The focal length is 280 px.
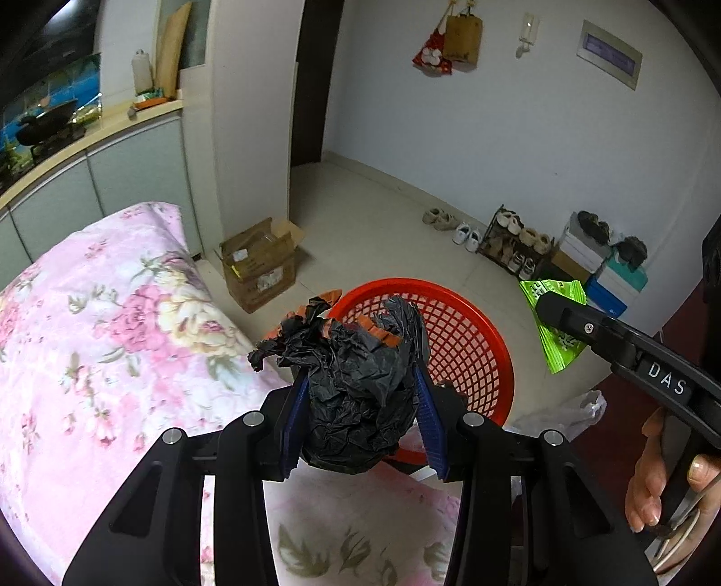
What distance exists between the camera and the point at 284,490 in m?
0.15

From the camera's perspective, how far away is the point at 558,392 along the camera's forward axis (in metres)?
1.01

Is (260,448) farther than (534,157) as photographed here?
No

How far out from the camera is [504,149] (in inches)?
52.67

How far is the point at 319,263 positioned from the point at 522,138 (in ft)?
4.54

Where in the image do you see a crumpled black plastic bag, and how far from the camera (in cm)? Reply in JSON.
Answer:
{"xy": [356, 397], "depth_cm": 8.9}

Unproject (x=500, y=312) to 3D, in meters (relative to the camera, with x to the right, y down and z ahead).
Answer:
(0.717, 0.066, 1.295)

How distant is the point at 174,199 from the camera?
900 millimetres

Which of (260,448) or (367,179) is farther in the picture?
(367,179)

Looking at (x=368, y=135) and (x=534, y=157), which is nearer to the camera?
(x=534, y=157)

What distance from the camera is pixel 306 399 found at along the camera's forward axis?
95mm

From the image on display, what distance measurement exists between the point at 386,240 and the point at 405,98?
105.1 cm

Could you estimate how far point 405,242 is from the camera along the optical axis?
154.4 cm

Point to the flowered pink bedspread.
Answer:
(104,343)

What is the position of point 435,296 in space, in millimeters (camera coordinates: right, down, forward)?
(91, -3, 329)

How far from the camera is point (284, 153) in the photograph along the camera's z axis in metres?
0.91

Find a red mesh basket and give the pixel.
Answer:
(469, 334)

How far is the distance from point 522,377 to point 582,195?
3.697 feet

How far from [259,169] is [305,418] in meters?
0.99

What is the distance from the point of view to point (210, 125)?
0.62 meters
